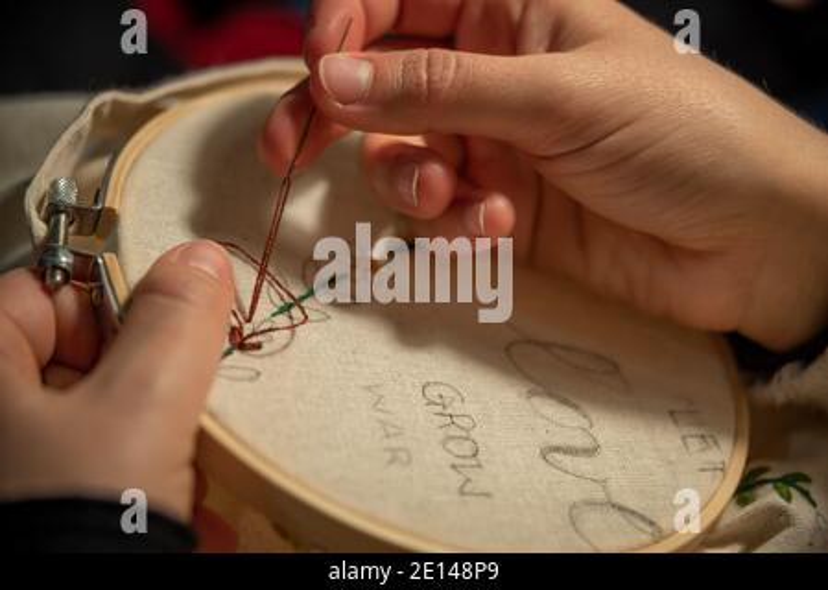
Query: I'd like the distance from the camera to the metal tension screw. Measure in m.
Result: I'd estimate 0.345 m.
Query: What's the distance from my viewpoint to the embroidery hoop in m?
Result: The depth is 0.316 m.
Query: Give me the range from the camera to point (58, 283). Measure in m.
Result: I'd estimate 0.341 m.
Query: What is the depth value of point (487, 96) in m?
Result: The depth is 0.367 m.
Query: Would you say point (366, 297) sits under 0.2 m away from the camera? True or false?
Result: false
